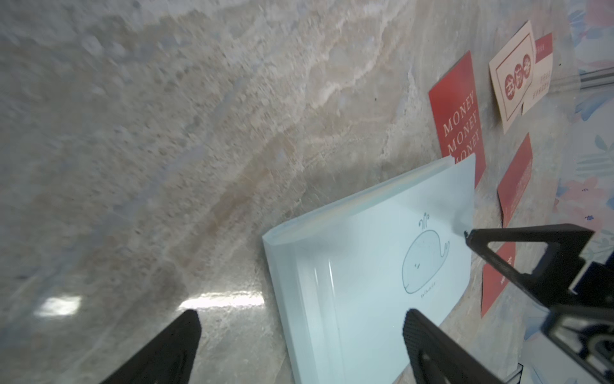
Let me know the depth of pixel (365, 130). Give it in cm.
16.1

Checking: how far is pixel (145, 171) from my camera right now (cm)?
9.4

Q: distance between pixel (476, 41) and pixel (193, 240) (cm)?
33.0

At what distance from the camera does pixel (193, 240) appear (cm)?
10.8

Is pixel (371, 252) more remote from the camera than pixel (90, 43)? Answer yes or no.
yes

